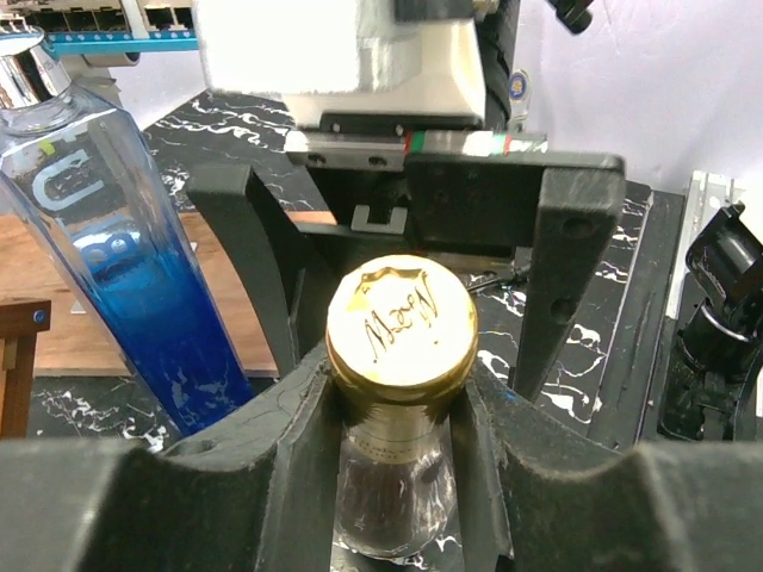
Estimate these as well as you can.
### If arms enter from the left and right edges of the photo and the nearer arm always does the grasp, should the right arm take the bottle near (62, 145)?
No.

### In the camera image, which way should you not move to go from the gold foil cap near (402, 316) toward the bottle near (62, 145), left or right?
Right.

